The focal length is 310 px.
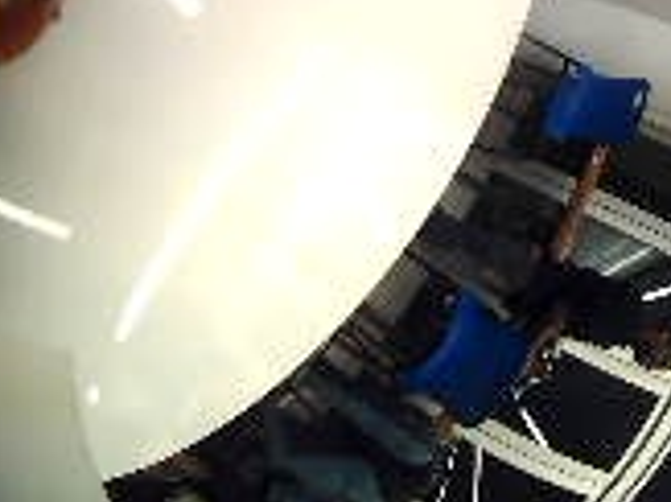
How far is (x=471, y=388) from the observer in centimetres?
117.4

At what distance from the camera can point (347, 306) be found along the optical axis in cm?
37.7

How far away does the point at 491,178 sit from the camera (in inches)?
98.46

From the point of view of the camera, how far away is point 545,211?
221.7cm

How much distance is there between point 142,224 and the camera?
5.69 inches

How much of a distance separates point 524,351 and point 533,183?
5.747 feet

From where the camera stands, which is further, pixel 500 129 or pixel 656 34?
pixel 500 129

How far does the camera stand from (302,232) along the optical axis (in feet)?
0.768

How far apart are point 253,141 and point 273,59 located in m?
0.044

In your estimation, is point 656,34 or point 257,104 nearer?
point 257,104

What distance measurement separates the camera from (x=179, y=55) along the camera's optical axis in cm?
10.6

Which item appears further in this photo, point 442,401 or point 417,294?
point 417,294

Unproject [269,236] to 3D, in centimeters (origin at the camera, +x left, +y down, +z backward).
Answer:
(4.4, -0.8, -21.3)

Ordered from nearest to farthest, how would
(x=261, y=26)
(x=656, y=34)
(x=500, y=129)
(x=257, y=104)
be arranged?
(x=261, y=26) → (x=257, y=104) → (x=656, y=34) → (x=500, y=129)

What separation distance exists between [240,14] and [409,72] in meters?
0.146

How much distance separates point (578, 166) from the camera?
2.152m

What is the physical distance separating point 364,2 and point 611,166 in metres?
3.516

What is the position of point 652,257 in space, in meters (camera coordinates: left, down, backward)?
(-2.628, 0.334, -1.881)

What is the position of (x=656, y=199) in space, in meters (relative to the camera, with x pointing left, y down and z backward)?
(-3.151, -0.195, -2.085)

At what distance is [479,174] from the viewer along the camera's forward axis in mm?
2558

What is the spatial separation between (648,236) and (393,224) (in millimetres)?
2768

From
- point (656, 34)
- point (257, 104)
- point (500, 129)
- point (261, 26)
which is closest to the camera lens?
point (261, 26)

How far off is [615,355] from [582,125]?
1.845 meters
